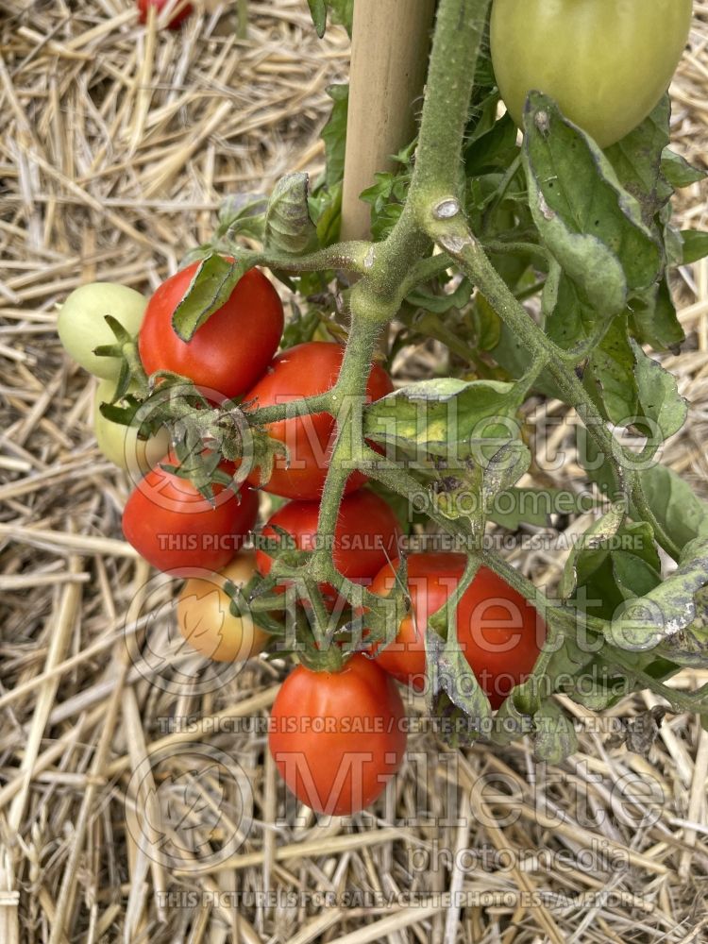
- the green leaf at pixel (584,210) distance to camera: 12 inches
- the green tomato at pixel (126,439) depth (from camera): 17 inches
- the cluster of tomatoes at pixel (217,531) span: 6 inches
